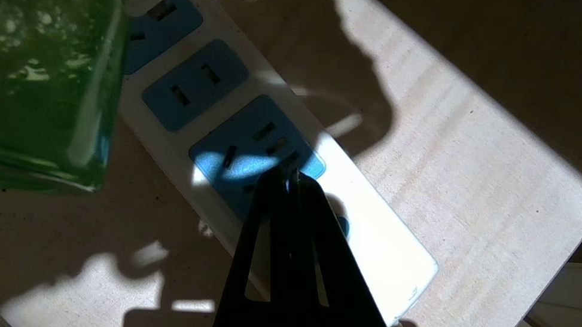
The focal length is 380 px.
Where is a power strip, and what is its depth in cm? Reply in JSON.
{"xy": [392, 247], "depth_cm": 12.5}
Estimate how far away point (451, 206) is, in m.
0.157
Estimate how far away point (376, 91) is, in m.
0.155
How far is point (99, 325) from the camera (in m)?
0.154
